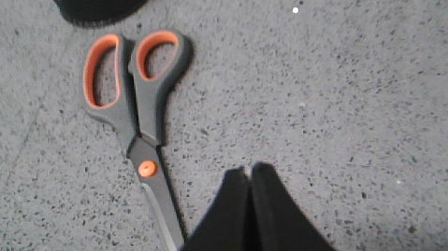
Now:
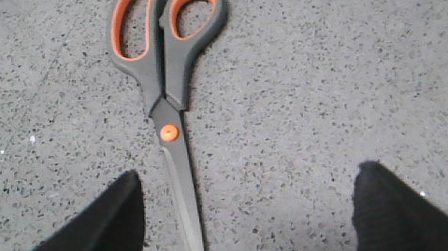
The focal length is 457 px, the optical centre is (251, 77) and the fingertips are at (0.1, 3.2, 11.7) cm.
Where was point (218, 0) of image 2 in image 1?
[180, 39]
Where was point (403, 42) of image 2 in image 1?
[358, 46]
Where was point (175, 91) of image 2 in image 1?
[148, 128]
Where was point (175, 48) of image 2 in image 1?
[145, 89]
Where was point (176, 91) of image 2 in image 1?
[150, 129]
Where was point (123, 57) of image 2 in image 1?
[97, 106]
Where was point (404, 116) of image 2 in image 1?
[369, 112]
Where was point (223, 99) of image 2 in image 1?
[196, 128]
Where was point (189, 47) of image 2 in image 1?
[158, 85]
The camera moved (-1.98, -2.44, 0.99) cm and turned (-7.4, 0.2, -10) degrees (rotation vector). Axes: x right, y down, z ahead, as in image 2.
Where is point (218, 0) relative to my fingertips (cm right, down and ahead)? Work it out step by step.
Match in image 1: (180, 39)
Lens distortion: small
Corrected for the turn = (180, 39) rotated by (7.4, -0.2, 10) degrees = (190, -33)
Parallax in y = -33 - 0 = -33 px
Pixels from centre = -33 - 77 = -110 px
Depth = (focal length * move down - pixels from centre * move ahead) / parallax = (457 * (-2.44) - (-110) * 0.99) / (-33) = (-1115.08 - (-108.9)) / (-33) = -1006.18 / (-33) = 30.5 cm
Right of the camera = (x - centre x) * depth / focal length = (218 - 251) * 30.5 / 457 = -2.2 cm
Down from the camera = (y - centre y) * depth / focal length = (0 - 77) * 30.5 / 457 = -5.1 cm
From the fingertips = (right, down, depth) - fingertips = (-2.2, -5.1, 30.5) - (0.1, 3.2, 11.7) = (-2.3, -8.3, 18.8) cm
Would the fingertips close on that exact spot? no
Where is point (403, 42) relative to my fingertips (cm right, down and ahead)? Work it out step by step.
Match in image 1: (358, 46)
Lens distortion: small
Corrected for the turn = (358, 46) rotated by (7.4, -0.2, 10) degrees = (367, 6)
Parallax in x = 367 - 403 = -36 px
Pixels from centre = 367 - 251 = 116 px
Depth = (focal length * move right - pixels from centre * move ahead) / parallax = (457 * (-1.98) - 116 * 0.99) / (-36) = (-904.86 - 114.84) / (-36) = -1019.7 / (-36) = 28.3 cm
Right of the camera = (x - centre x) * depth / focal length = (403 - 251) * 28.3 / 457 = 9.4 cm
Down from the camera = (y - centre y) * depth / focal length = (42 - 77) * 28.3 / 457 = -2.2 cm
From the fingertips = (right, down, depth) - fingertips = (9.4, -2.2, 28.3) - (0.1, 3.2, 11.7) = (9.3, -5.4, 16.6) cm
Would the fingertips close on that exact spot? no
